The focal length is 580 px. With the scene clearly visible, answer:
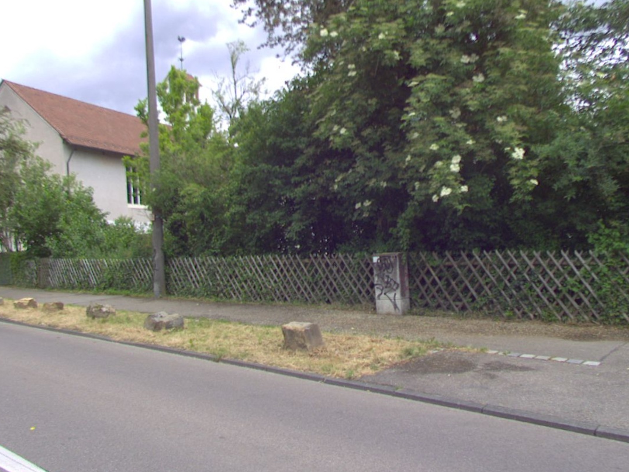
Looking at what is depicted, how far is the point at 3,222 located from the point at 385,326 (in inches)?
961

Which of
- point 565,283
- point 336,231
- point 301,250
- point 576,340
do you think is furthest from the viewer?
point 301,250

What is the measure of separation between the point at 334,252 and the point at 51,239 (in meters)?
15.8

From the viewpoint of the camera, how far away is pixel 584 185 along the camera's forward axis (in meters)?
9.83

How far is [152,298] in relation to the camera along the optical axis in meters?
17.0

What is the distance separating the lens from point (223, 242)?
641 inches

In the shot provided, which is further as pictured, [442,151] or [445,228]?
[445,228]

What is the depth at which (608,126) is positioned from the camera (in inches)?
391

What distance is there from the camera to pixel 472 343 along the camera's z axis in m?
8.05

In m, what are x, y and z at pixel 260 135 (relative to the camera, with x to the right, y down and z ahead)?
(-1.20, -2.16, 13.05)

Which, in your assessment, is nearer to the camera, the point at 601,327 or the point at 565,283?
the point at 601,327

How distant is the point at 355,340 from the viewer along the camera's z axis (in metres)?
8.70

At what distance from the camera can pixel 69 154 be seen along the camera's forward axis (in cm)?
4457

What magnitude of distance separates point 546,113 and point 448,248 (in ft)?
9.64

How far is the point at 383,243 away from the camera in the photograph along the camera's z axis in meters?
12.0

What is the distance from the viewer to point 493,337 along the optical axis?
846 cm

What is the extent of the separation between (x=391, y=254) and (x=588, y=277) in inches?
136

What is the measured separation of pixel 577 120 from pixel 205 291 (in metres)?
9.97

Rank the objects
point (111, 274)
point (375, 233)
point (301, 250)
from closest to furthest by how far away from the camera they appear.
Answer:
point (375, 233) → point (301, 250) → point (111, 274)

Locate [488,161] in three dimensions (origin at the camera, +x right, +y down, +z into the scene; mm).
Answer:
(2809, -1169, 9368)

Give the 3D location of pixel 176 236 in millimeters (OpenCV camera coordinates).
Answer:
(-3985, 11, 16882)

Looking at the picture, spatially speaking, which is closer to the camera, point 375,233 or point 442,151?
point 442,151

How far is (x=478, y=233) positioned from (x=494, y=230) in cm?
34
